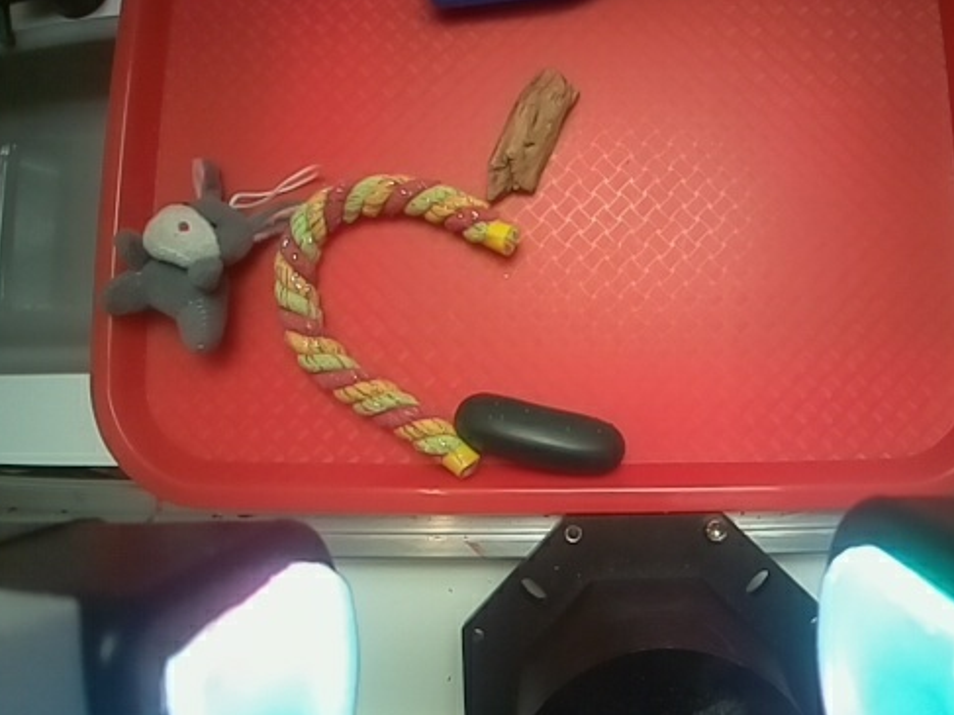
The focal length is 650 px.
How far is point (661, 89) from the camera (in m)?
0.30
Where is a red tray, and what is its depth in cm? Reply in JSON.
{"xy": [813, 234], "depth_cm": 29.4}
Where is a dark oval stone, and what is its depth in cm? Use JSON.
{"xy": [537, 431], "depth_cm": 26.1}
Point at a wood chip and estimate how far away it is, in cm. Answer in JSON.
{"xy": [531, 132], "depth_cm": 29.0}
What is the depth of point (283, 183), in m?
0.29
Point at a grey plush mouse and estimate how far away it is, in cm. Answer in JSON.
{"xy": [177, 263], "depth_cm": 26.8}
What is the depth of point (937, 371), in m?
0.29
